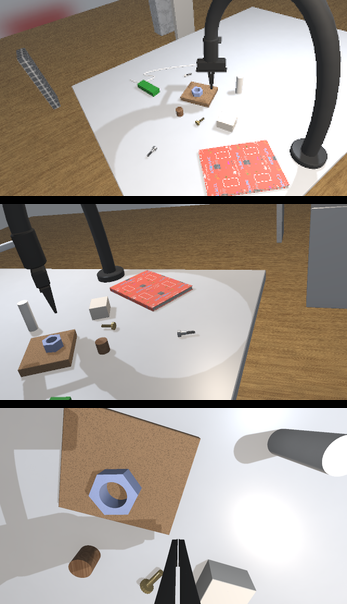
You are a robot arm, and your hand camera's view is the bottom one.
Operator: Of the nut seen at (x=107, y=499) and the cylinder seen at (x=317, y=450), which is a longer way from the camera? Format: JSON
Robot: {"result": "nut"}
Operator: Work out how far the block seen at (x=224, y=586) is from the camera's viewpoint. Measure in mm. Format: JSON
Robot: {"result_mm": 223}
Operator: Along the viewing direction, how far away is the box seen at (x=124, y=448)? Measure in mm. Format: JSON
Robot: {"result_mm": 177}
